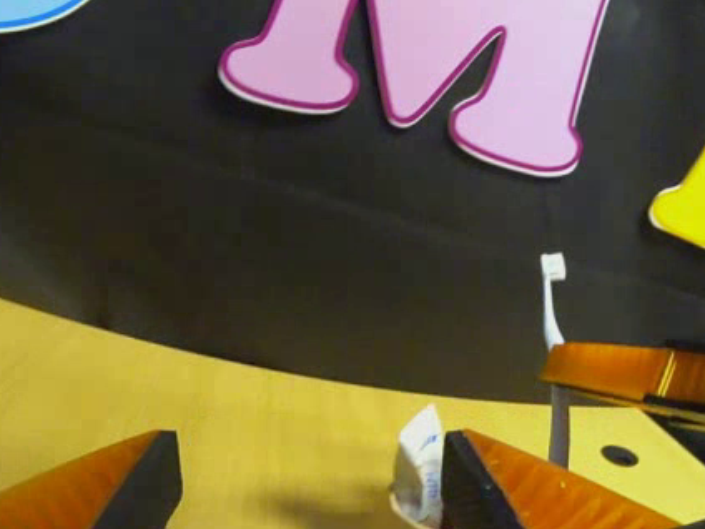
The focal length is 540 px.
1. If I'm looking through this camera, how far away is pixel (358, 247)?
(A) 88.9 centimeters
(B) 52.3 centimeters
(B) 52.3 centimeters
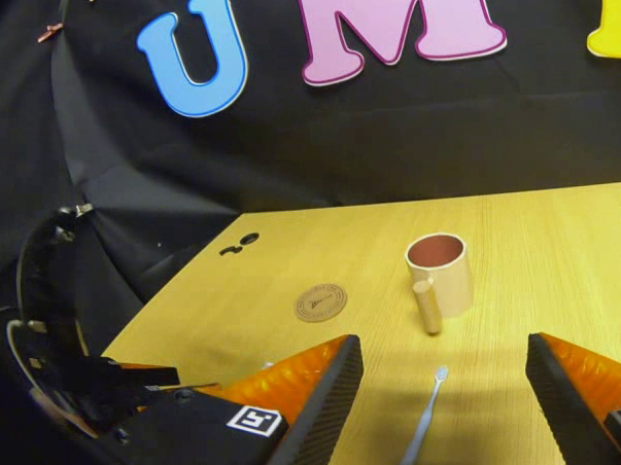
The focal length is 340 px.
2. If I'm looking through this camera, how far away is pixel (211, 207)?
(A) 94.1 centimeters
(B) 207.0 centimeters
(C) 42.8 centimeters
(A) 94.1 centimeters
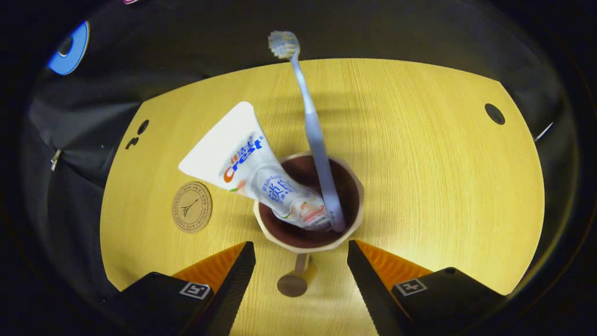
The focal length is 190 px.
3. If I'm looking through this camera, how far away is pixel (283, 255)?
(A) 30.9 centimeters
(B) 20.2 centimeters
(B) 20.2 centimeters
